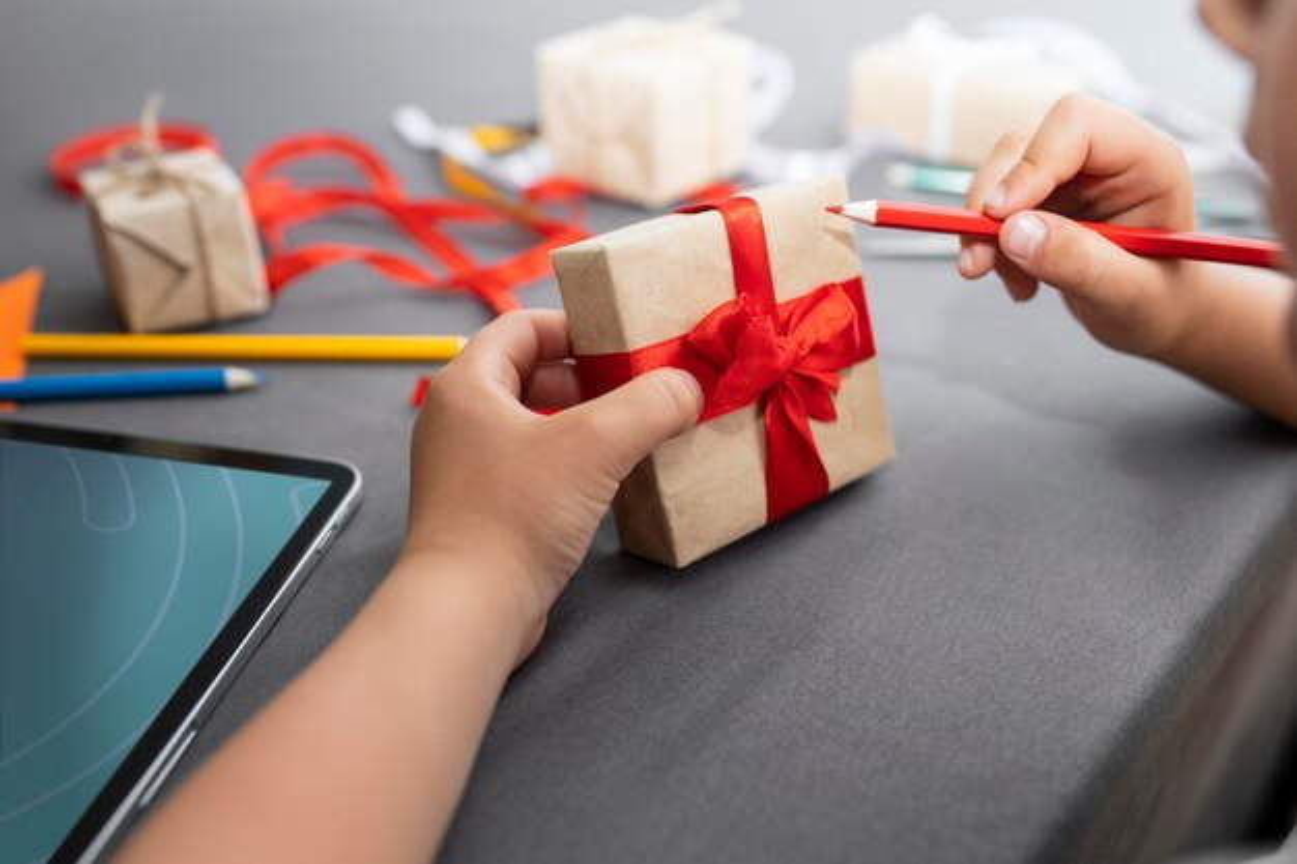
Camera distance of the red pencil @ (1119, 235)? Answer: 20.3 inches
Camera distance of the cream gift box with white ribbon @ (952, 92)? Answer: 29.1 inches
Camera distance of the red ribbon bow? Answer: 19.2 inches
Camera distance of the gift box @ (742, 357)? Answer: 19.1 inches
Camera distance of point (154, 220)? Answer: 24.2 inches
Camera distance of the yellow colored pencil @ (233, 347)? Answer: 24.2 inches
Which is closer to where the photo was taken from, point (311, 175) or point (751, 661)? Answer: point (751, 661)
Find the depth of point (79, 645). Answer: 19.1 inches
